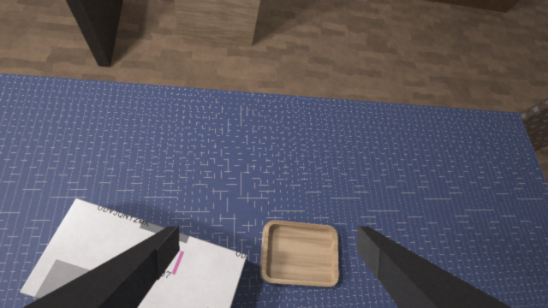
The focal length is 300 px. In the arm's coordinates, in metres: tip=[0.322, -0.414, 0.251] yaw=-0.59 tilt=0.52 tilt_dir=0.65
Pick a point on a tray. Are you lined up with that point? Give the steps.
Tray: at (299, 254)
Going straight down, the gripper lands at: (236, 260)
Offset right in the picture ≈ 0.079 m
Offset up in the picture ≈ 0.010 m
Picture right, in the arm's axes = (cos(yaw), sin(yaw)) = (cos(-0.59), sin(-0.59)) = (0.831, -0.556)
Picture up, in the arm's axes = (-sin(yaw), cos(yaw)) = (0.556, 0.831)
Move = offset right * picture right + offset up * picture up = 0.079 * (0.831, -0.556) + 0.010 * (0.556, 0.831) = (0.071, -0.036) m
Goal = tip + move = (0.322, -0.414) + (0.071, -0.036) = (0.393, -0.450) m
Distance to move = sqrt(0.071^2 + (-0.036)^2) = 0.080 m
Lined up (within 0.02 m)? 0.080 >= 0.02, so no
